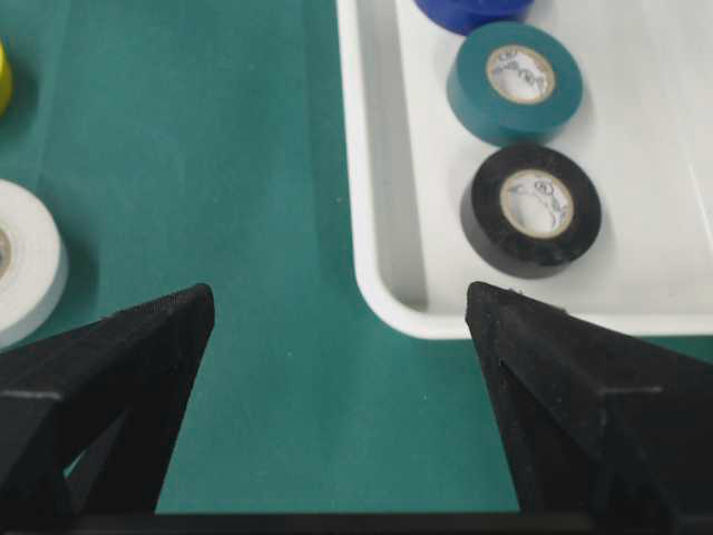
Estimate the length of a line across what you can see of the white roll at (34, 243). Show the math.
True size ≈ 6.0 cm
Edge pixels: (34, 195), (34, 331)
Apparent size = 331 - 195 = 136 px
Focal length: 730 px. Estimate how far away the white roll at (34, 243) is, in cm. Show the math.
Depth = focal length × true size / apparent size = 730 × 6.0 / 136 = 32.2 cm
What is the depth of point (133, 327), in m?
0.12
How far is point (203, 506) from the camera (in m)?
0.30
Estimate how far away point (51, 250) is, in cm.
31.0
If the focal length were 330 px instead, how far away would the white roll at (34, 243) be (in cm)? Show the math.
Depth = focal length × true size / apparent size = 330 × 6.0 / 136 = 14.6 cm
